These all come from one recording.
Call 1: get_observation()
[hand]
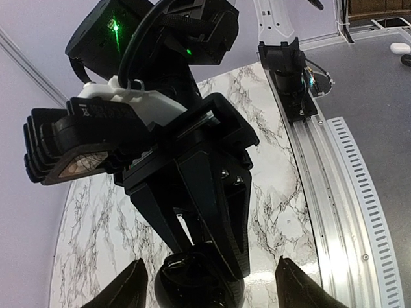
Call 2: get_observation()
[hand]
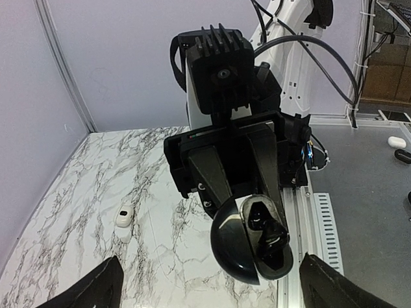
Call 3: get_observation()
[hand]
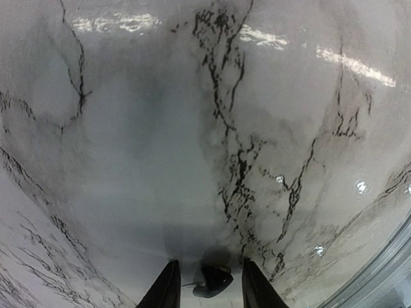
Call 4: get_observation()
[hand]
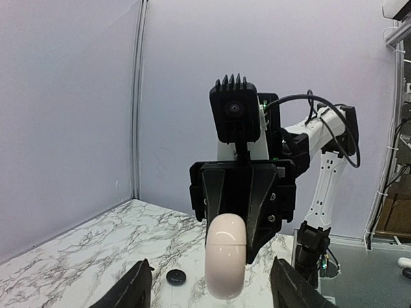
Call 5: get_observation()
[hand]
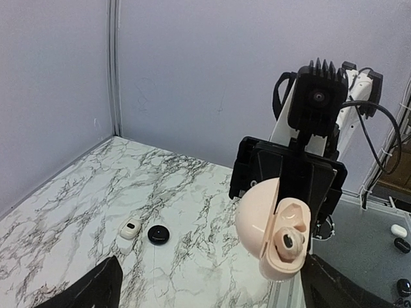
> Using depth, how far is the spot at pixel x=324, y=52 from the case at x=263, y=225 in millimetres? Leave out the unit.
616
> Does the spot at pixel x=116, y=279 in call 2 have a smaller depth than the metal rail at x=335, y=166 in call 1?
yes
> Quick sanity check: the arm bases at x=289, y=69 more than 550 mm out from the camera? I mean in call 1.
no
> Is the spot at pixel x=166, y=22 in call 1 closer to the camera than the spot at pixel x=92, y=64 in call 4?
yes
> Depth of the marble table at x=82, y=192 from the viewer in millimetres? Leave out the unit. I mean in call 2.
571
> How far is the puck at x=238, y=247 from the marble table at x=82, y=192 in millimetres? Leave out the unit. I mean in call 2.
616
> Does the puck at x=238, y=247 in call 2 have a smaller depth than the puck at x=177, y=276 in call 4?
yes
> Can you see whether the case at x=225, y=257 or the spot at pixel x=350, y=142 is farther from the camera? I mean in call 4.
spot at pixel x=350, y=142
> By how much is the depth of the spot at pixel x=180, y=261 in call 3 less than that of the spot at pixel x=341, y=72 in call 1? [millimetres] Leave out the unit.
364
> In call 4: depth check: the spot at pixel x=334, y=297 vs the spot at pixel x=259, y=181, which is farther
spot at pixel x=334, y=297
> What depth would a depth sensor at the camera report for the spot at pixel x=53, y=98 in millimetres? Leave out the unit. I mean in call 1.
701
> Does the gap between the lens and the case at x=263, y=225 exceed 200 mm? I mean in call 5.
no
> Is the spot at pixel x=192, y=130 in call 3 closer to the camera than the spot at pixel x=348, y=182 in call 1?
yes
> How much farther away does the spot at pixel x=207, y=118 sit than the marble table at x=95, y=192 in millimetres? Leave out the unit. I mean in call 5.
177
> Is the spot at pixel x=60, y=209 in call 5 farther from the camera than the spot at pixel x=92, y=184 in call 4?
no
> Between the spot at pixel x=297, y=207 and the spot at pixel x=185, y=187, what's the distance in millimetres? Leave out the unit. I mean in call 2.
343
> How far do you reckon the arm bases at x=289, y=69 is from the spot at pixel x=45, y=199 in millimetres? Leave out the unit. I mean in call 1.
792
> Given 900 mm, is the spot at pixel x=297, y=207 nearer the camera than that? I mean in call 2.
yes
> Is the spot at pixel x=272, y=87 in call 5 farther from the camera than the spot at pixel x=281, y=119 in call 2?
yes
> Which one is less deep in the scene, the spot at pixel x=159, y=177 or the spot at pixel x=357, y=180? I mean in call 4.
spot at pixel x=357, y=180
